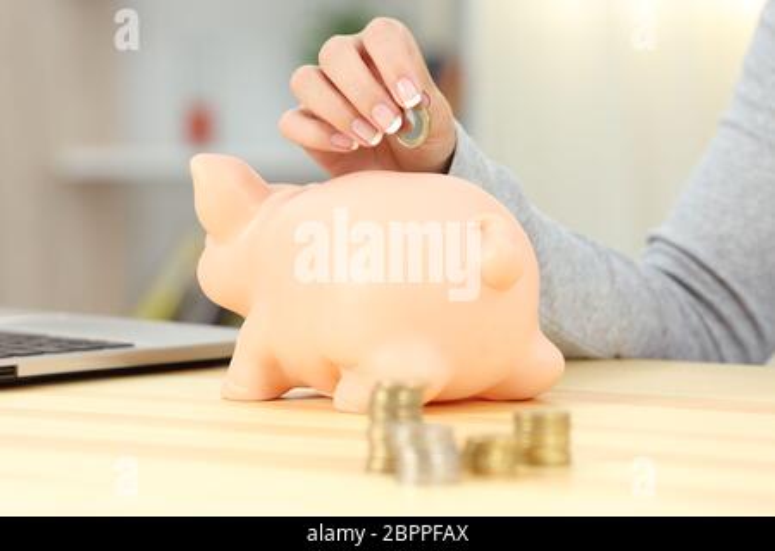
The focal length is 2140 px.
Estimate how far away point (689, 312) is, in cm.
160.8
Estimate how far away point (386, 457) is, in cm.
95.4
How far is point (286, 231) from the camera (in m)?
1.144
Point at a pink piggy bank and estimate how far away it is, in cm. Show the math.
Position in the image: (371, 286)
Edge pixels: (205, 248), (560, 355)
Size in the image = sqrt((560 - 205)**2 + (355 - 248)**2) = 371 px
Real size ~ 19.5 cm
Depth = focal length * real size / size in the image = 2140 * 19.5 / 371 = 112.5 cm
